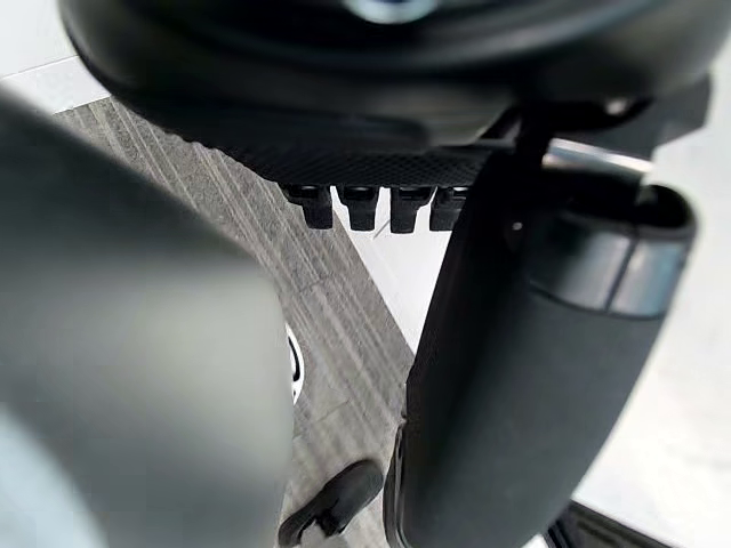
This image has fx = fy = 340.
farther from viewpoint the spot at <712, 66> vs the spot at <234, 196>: spot at <234, 196>
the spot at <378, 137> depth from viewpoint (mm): 53
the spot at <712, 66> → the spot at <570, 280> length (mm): 182
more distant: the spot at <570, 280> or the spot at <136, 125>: spot at <136, 125>
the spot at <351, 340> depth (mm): 621
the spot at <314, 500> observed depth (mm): 564
